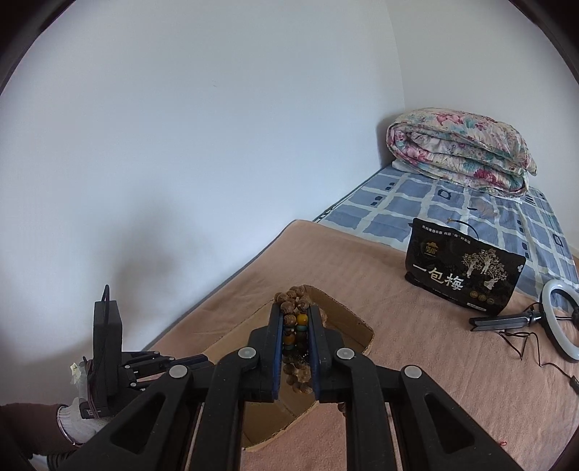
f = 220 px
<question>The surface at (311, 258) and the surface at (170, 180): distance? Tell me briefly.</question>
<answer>They're about 36.0 cm apart.</answer>
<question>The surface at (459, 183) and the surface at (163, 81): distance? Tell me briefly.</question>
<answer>They're about 110.3 cm apart.</answer>
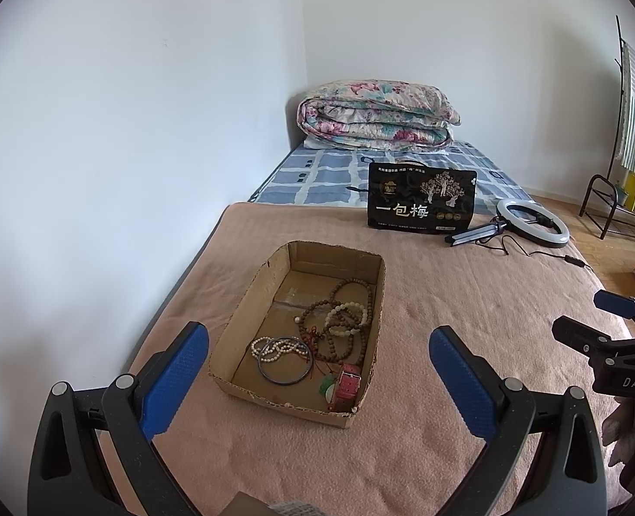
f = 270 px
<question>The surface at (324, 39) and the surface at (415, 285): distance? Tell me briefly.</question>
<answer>They're about 152.8 cm apart.</answer>
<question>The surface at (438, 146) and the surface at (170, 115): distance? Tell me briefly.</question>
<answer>They're about 112.0 cm apart.</answer>
